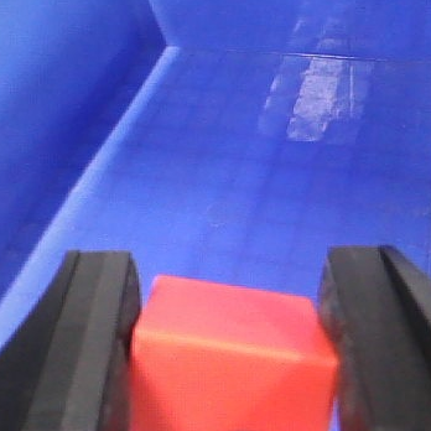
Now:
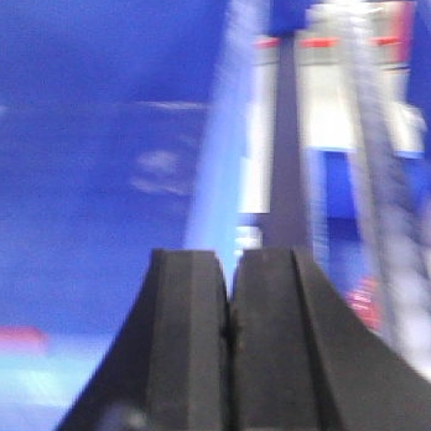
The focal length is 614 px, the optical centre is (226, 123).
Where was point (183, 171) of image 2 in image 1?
[380, 145]
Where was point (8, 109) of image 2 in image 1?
[182, 52]
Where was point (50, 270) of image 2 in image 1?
[238, 250]
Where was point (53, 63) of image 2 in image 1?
[234, 7]
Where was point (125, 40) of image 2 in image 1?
out of view
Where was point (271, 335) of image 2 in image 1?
on the gripper
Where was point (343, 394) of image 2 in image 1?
on the gripper
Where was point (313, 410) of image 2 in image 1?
on the gripper
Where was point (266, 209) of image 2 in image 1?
out of view
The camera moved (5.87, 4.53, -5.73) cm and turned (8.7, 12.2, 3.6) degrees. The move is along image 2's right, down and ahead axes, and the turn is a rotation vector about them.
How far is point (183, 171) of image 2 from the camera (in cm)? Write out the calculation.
Match in image 1: (380, 145)
Lens distortion: small
Corrected for the turn = (380, 145) rotated by (-8.7, -12.2, -3.6) degrees = (251, 232)
Disparity in x = 251 − 183 = 68 px
Pixels from centre = 251 − 226 = 25 px
Depth = (focal length × move right − pixels from centre × move ahead) ÷ disparity = (614 × 5.87 − 25 × (-5.73)) ÷ 68 = (3604.18 − (-143.25)) ÷ 68 = 3747.43 ÷ 68 = 55.1 cm
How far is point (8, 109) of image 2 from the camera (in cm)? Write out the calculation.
Match in image 1: (182, 52)
Lens distortion: small
Corrected for the turn = (182, 52) rotated by (-8.7, -12.2, -3.6) degrees = (45, 152)
Disparity in y = 152 − 109 = 43 px
Pixels from centre = 152 − 123 = 29 px
Depth = (focal length × move down − pixels from centre × move ahead) ÷ disparity = (614 × 4.53 − 29 × (-5.73)) ÷ 43 = (2781.42 − (-166.17)) ÷ 43 = 2947.59 ÷ 43 = 68.5 cm
